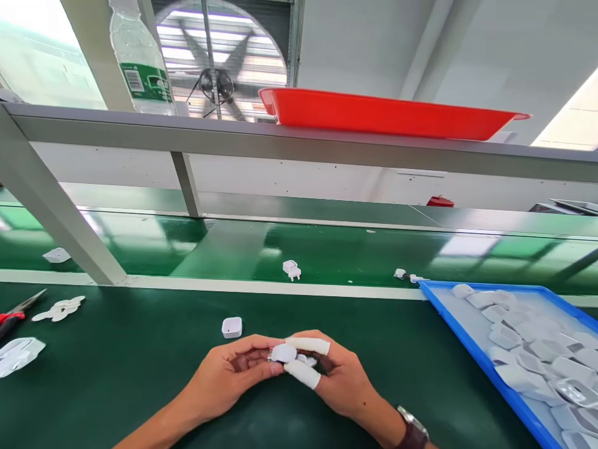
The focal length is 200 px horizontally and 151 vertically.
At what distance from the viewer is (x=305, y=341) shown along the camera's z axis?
0.280 meters

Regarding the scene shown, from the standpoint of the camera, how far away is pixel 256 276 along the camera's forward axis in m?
0.529

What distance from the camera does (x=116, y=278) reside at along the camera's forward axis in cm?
47.2

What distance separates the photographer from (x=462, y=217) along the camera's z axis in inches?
99.04

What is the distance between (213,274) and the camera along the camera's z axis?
528mm

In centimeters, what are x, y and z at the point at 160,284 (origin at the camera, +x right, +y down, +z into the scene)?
(-33.4, 19.1, 46.6)

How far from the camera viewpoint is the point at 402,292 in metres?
0.473

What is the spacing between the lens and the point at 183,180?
2.369 feet

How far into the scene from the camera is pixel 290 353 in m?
0.270

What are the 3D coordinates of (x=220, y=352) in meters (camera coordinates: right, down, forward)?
(-0.102, 0.219, 0.251)

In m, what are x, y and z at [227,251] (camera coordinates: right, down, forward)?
(-0.228, 0.114, 0.621)

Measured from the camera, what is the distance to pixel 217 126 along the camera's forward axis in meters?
0.266

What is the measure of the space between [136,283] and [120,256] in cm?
19.6
